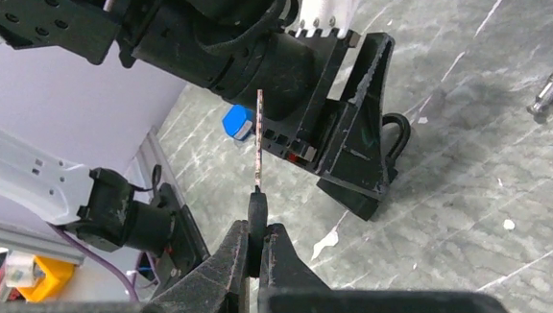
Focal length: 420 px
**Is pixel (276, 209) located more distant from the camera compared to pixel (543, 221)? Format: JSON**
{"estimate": true}

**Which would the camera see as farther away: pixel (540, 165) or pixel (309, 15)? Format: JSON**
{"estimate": "pixel (309, 15)"}

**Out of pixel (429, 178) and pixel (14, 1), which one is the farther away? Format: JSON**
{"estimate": "pixel (429, 178)"}

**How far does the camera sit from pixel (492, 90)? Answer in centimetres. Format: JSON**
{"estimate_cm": 30.3}

